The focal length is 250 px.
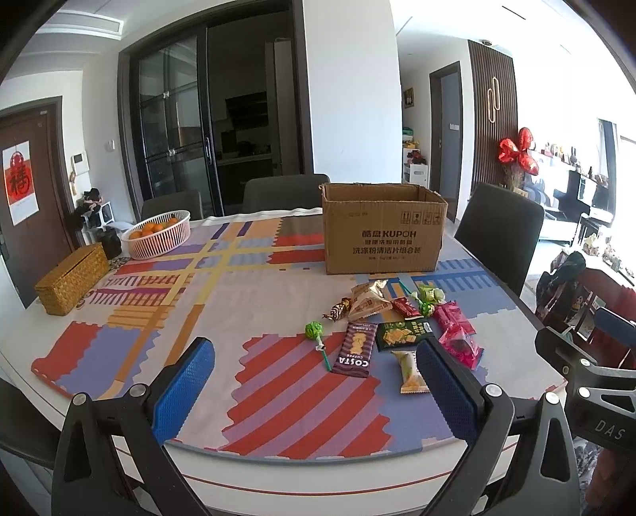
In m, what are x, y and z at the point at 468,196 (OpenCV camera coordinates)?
(1.741, -0.837, 2.295)

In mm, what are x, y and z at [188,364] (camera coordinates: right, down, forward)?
(-49, 37, 81)

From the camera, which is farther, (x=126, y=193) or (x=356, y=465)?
(x=126, y=193)

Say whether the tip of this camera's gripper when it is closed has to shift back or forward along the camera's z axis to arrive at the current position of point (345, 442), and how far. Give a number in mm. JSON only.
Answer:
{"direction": "forward", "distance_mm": 72}

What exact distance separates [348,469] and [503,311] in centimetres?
37.2

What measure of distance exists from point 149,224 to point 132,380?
1.875 ft

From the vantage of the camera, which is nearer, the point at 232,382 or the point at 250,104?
the point at 232,382

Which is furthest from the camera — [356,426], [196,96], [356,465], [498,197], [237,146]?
[237,146]

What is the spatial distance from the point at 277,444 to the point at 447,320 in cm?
29.0

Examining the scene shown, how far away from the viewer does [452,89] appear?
2242 mm

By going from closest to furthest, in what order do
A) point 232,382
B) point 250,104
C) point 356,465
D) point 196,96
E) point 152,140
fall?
point 356,465, point 232,382, point 196,96, point 152,140, point 250,104

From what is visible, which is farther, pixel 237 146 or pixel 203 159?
pixel 237 146

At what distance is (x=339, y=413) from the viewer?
23.7cm

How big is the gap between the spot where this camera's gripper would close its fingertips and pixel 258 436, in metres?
0.176

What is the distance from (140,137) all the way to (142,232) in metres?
1.541

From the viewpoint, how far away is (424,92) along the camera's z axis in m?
2.744

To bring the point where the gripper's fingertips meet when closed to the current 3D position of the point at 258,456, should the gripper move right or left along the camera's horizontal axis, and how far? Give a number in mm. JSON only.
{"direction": "left", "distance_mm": 57}

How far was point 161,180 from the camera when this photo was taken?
65.28 inches

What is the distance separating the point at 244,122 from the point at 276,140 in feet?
7.188

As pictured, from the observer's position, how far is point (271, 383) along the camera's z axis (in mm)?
278

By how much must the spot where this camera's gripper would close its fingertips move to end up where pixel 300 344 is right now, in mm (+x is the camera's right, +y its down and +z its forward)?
(-20, 70, 203)

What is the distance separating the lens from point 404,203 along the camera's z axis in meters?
0.394

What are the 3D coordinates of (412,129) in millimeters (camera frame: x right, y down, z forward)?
(1720, -2482, 3530)

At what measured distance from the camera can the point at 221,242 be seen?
0.672m

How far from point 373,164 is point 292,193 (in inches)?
31.87

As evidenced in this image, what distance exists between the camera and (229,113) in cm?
307.5

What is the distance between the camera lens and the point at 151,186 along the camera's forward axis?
1.653 m
